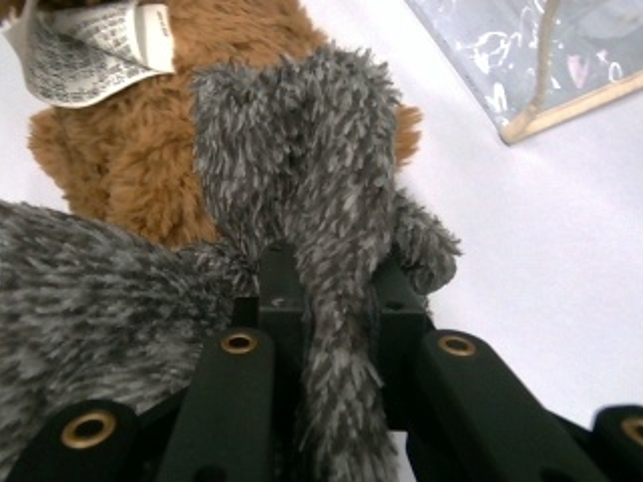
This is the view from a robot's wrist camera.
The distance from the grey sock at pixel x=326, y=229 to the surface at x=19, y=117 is twenty-five centimetres.
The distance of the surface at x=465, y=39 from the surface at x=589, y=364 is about twenty-two centimetres.
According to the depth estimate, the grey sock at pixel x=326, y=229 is ten centimetres from the camera.
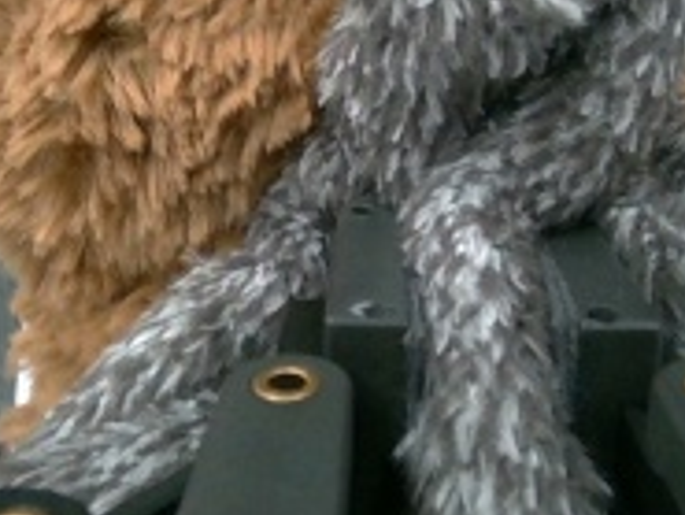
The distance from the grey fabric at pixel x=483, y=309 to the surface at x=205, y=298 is three centimetres.
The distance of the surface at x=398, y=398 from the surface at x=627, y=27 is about five centimetres.
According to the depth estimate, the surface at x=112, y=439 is eight centimetres from the camera.
